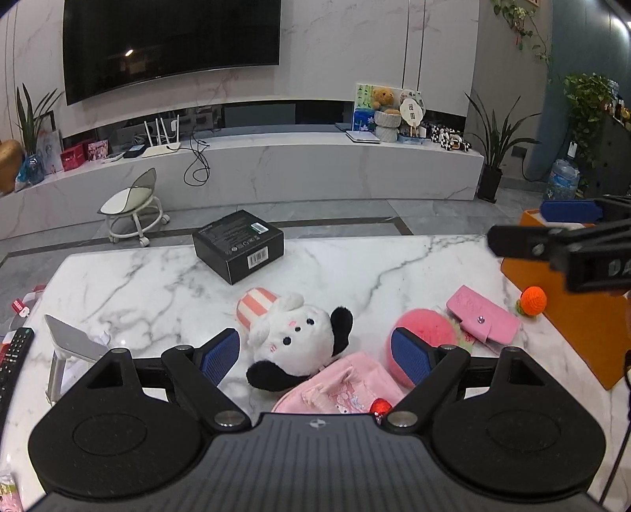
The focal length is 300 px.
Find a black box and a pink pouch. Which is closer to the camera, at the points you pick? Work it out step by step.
Black box: pixel (239, 244), depth ≈ 40.1 cm
Pink pouch: pixel (339, 388), depth ≈ 24.5 cm
Compare the depths: 24.5 < 40.1
Answer: pink pouch
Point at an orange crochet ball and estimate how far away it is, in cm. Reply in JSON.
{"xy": [533, 301], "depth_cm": 33.7}
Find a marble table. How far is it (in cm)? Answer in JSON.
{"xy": [138, 292], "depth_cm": 38.0}
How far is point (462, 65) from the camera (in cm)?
134.9
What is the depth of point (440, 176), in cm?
153.3
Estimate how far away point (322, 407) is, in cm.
21.7
